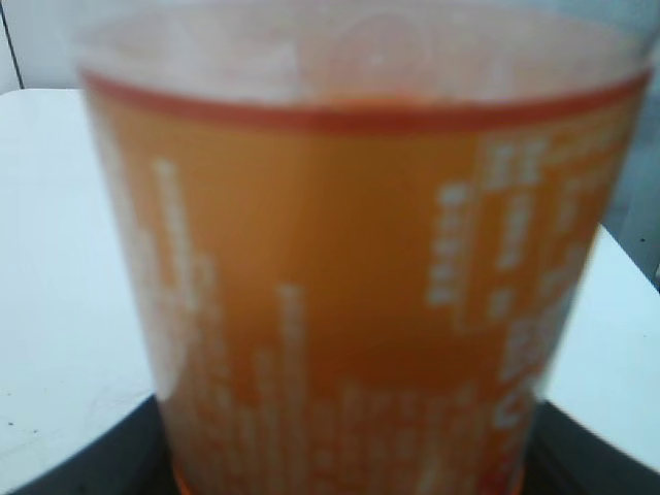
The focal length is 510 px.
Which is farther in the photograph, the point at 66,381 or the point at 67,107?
the point at 67,107

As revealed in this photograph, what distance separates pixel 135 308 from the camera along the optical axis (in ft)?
0.905

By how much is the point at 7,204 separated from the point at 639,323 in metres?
0.419

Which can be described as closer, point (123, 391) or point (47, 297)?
point (123, 391)

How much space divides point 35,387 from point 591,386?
10.00 inches

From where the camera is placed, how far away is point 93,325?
266mm

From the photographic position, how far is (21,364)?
9.52 inches

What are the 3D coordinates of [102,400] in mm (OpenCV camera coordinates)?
(-100, 75, 225)

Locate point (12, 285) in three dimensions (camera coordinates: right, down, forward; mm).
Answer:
(-181, 31, 293)

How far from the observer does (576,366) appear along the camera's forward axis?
0.249 m

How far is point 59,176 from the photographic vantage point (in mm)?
414

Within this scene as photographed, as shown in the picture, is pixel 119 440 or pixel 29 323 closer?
pixel 119 440

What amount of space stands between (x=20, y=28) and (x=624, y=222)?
794 mm

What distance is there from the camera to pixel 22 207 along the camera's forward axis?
1.213 feet

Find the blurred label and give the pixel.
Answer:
[351, 290]

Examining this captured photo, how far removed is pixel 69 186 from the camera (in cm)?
40.1

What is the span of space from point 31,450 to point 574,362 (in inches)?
9.62

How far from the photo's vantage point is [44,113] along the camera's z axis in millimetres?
542
